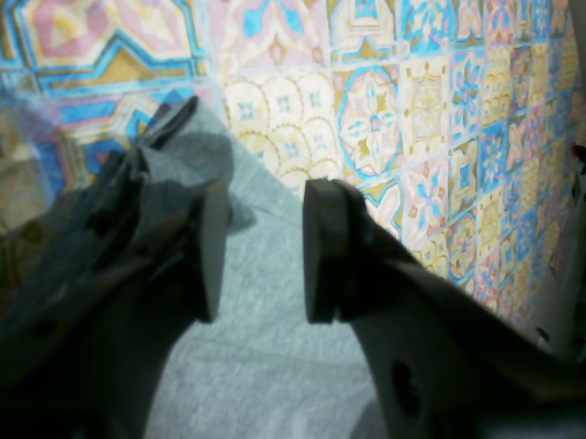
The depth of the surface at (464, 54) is 14 inches.
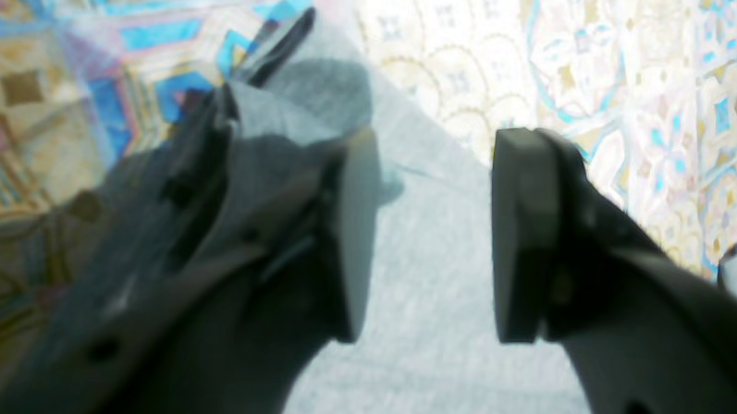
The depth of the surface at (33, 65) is 6 inches.
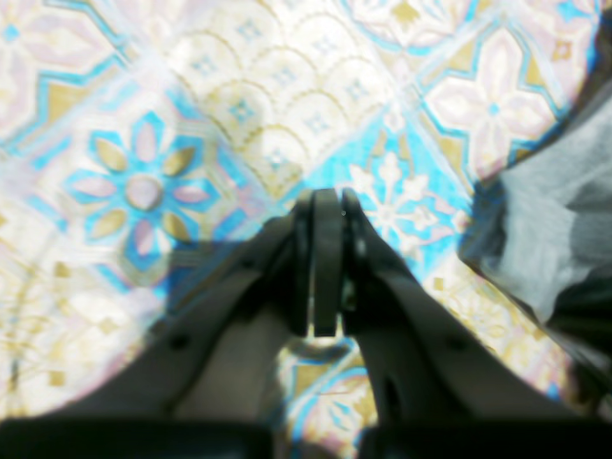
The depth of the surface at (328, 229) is 4 inches.
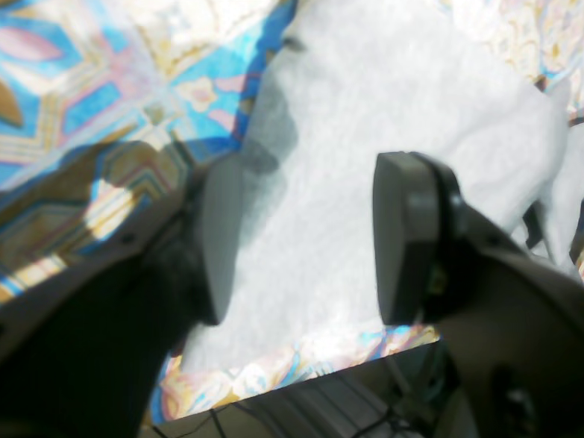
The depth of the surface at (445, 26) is 8 inches.
